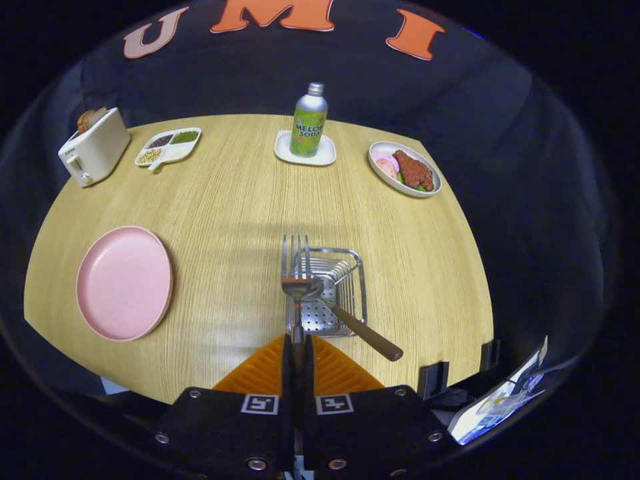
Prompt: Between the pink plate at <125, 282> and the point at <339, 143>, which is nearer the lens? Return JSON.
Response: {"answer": "pink plate at <125, 282>"}

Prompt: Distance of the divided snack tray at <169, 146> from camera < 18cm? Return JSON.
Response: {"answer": false}

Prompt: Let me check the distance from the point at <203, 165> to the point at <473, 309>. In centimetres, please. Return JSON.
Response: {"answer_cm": 62.0}

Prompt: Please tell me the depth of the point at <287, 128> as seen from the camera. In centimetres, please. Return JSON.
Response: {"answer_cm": 48.8}

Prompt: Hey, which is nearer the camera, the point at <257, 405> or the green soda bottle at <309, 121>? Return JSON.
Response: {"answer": "point at <257, 405>"}

